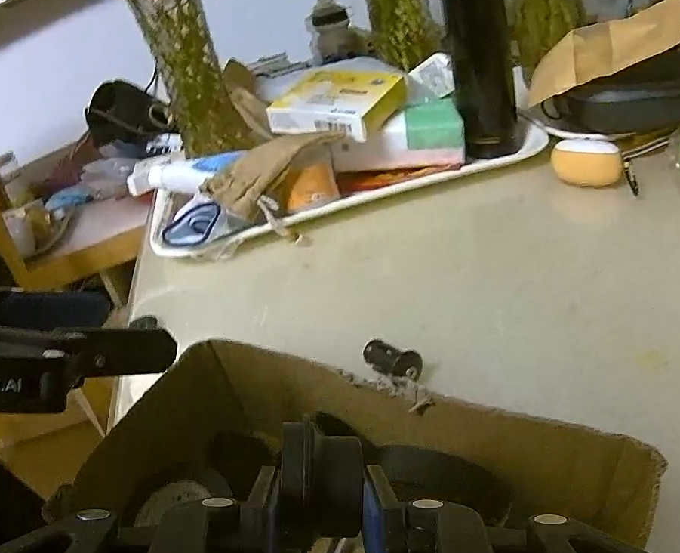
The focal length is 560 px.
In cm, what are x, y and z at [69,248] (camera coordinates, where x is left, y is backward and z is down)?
(44.9, -87.3, -5.7)

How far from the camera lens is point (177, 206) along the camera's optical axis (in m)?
0.644

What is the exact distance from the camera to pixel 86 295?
0.266m

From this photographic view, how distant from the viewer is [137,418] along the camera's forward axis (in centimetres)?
26.4

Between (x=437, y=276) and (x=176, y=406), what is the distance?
0.232 m

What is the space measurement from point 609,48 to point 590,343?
0.352 meters

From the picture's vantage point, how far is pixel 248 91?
2.230 ft

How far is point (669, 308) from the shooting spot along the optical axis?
34.9 centimetres

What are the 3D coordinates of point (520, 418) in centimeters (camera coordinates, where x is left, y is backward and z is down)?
(-7.3, -21.5, 5.6)

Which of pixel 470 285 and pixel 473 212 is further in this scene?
pixel 473 212

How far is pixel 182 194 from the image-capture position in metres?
0.665

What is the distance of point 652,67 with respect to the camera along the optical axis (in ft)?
1.683

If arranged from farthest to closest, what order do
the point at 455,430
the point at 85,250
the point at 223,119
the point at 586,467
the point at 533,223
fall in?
the point at 85,250 → the point at 223,119 → the point at 533,223 → the point at 455,430 → the point at 586,467

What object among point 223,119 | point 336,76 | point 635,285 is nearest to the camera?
point 635,285

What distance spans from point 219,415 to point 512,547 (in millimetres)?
249

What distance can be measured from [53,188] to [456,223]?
2.921 feet

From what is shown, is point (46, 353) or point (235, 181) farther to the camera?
point (235, 181)

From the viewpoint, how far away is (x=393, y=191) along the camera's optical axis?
20.89 inches

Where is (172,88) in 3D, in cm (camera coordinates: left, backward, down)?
(19.7, -63.3, -22.9)

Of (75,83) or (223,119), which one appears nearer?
(223,119)

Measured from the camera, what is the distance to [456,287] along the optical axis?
0.421 m

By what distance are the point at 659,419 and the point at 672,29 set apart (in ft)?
1.282

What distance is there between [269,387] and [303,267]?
0.207m
